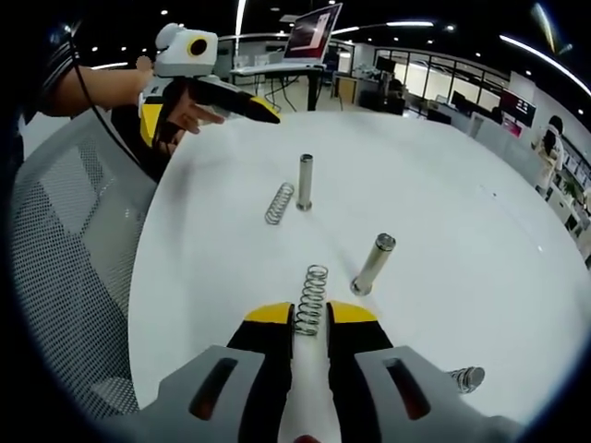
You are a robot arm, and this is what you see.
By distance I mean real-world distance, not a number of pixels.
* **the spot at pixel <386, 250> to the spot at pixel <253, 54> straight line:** 224 in
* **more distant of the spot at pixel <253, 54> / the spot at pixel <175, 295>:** the spot at pixel <253, 54>
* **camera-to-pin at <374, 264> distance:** 4 in
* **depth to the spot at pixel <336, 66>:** 164 in
